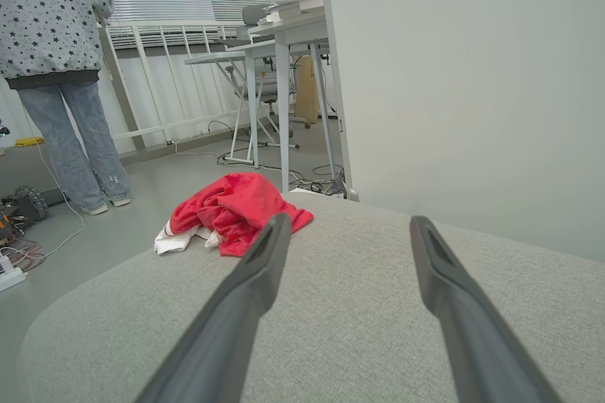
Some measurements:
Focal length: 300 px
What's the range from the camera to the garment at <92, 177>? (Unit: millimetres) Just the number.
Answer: 1699
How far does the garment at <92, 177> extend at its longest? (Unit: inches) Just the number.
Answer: 27.1
